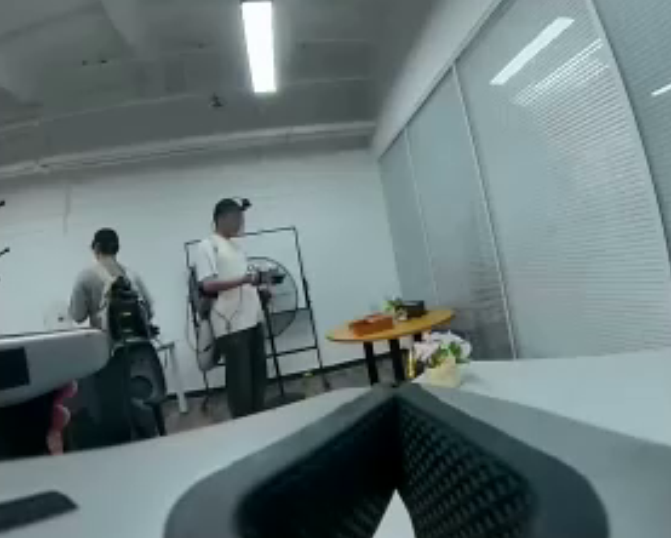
### At what distance from the camera does pixel (410, 141) appear? Answer in meters.
3.25 m.

### At what distance from the camera does pixel (163, 279) appear? Answer in meters.
4.50 m.

### Measure how far pixel (415, 192) and pixel (122, 161) are from each other. Answer in meters.
3.63 m.

### Find out if pixel (337, 313) is farther than 7 m from the camera
True or false?
False.

### quick check: pixel (650, 224) or pixel (415, 192) closer to cam?
Pixel (650, 224).

### Camera distance of pixel (122, 161)? Answer in meters.
4.28 m.

### Give me the depth of pixel (204, 173). Answer in meters.
4.60 m.

### I need the actual distance from pixel (650, 224) to pixel (204, 173), not the on-screen one. Answer in meters.
4.69 m.

